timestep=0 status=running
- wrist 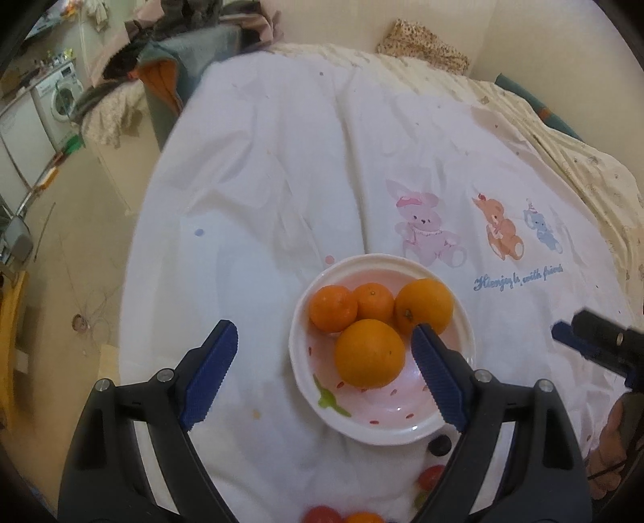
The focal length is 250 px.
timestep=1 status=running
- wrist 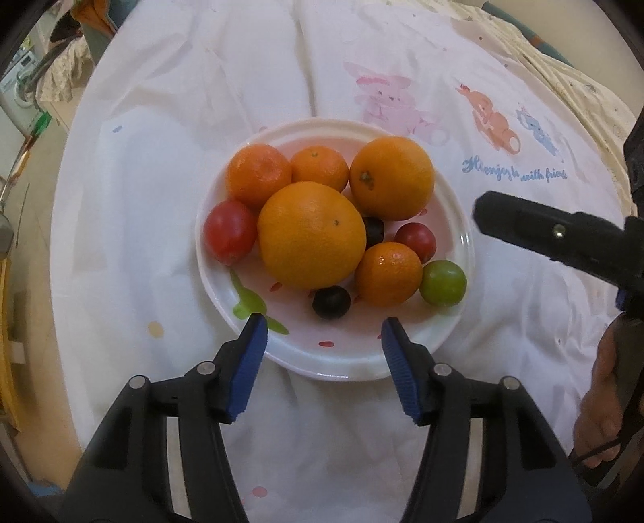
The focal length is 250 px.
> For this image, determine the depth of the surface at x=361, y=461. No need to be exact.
5 inches
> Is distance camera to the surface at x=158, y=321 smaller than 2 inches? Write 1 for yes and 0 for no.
0
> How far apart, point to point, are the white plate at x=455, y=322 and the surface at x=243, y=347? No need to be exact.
5 inches
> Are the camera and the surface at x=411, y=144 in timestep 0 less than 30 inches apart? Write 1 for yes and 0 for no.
1
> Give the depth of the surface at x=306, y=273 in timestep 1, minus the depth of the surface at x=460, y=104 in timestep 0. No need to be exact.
-20 inches
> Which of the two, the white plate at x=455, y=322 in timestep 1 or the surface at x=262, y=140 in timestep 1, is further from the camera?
The surface at x=262, y=140 in timestep 1
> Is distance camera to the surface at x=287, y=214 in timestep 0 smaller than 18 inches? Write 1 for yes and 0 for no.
1
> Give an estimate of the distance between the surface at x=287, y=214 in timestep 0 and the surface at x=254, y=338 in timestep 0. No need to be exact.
6 inches
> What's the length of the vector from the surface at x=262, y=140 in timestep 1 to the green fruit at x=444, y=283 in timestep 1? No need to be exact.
6 inches
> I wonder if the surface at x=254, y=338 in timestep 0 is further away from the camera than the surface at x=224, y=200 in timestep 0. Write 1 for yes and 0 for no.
0
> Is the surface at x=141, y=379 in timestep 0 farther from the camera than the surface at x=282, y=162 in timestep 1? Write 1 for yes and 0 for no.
1
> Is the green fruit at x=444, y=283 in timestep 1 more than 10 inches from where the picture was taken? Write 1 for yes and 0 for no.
0
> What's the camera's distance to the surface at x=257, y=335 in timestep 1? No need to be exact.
4 inches
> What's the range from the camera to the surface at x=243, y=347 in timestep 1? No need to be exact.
4 inches
